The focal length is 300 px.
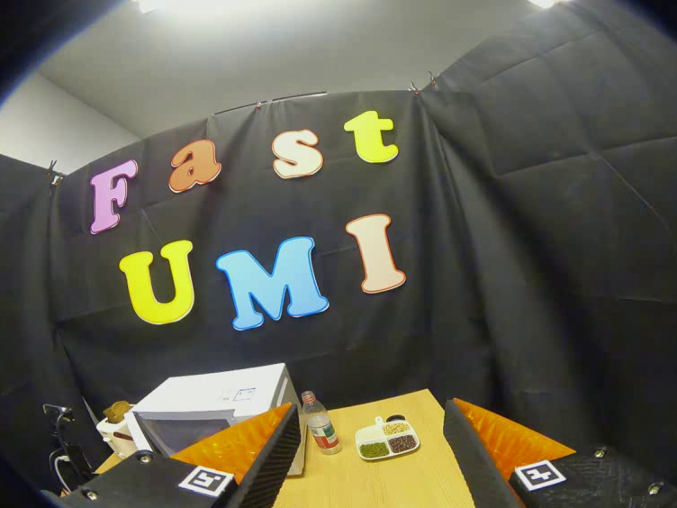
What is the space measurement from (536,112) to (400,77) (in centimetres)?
89.1

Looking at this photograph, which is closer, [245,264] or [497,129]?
[497,129]

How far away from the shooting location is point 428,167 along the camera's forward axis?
103.0 centimetres

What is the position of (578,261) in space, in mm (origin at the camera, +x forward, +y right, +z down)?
(509, 565, 0)

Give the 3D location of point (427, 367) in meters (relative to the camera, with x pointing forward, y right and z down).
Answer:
(0.916, 0.314, 0.455)

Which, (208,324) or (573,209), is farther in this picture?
(208,324)

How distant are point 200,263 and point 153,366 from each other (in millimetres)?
487

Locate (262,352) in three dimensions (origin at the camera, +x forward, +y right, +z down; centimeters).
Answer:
(89.5, -26.5, 36.9)

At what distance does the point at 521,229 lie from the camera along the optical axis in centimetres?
69.1

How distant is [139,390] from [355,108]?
1.57m

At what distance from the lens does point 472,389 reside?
2.673 feet

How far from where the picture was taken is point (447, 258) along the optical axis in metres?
0.95

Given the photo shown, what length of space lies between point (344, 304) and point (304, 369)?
11.38 inches

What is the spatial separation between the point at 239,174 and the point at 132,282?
1.970 feet

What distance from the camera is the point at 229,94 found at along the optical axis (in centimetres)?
115.2

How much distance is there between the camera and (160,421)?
20.57 inches

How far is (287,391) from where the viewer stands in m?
0.66

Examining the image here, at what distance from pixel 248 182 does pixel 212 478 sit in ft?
3.38

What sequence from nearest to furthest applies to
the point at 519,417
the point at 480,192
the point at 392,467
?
the point at 392,467, the point at 519,417, the point at 480,192

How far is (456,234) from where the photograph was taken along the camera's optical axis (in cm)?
95.0

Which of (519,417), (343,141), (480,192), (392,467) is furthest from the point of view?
(343,141)

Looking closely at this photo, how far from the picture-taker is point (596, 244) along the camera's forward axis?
458 millimetres
